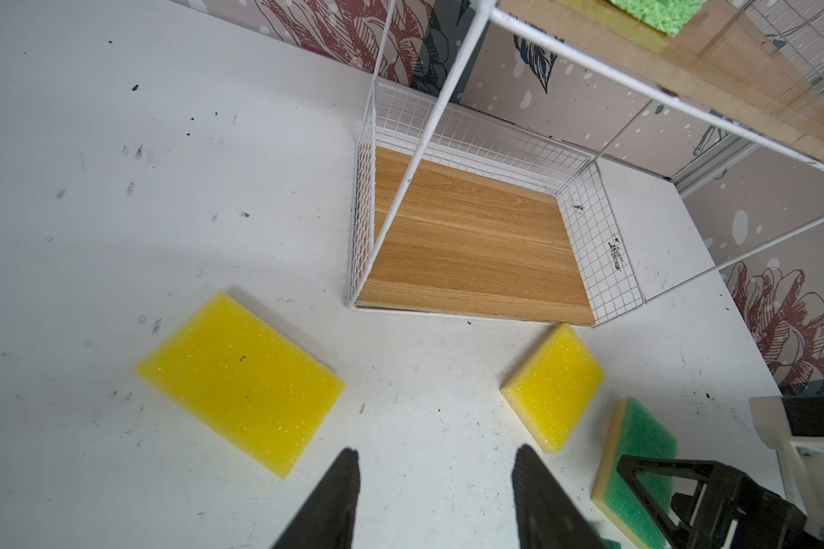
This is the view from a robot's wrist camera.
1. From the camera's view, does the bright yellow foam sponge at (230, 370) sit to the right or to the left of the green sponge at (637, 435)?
left
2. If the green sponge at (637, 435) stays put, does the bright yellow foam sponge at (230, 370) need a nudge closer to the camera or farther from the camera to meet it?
farther
